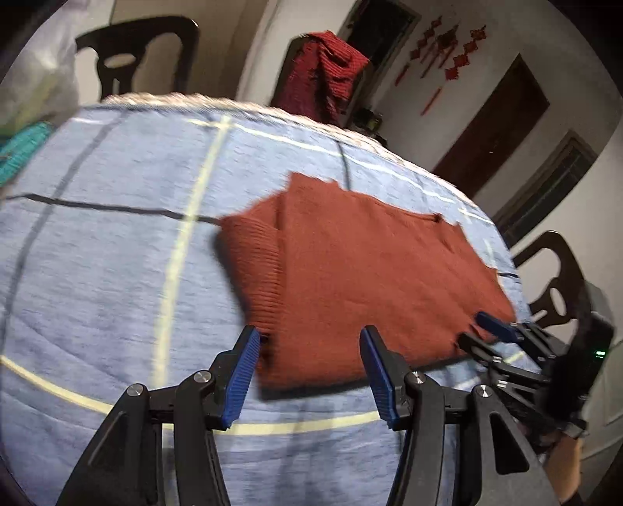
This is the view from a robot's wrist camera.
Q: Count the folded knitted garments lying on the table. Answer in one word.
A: One
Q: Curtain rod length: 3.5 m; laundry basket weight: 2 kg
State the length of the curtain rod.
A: The curtain rod is 3.5 m long.
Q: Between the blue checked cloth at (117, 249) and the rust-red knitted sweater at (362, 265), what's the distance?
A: 20.3 centimetres
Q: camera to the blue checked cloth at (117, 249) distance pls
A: 13.9 centimetres
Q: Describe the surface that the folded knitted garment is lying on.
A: a table covered with a blue checked cloth
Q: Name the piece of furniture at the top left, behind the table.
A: a black chair
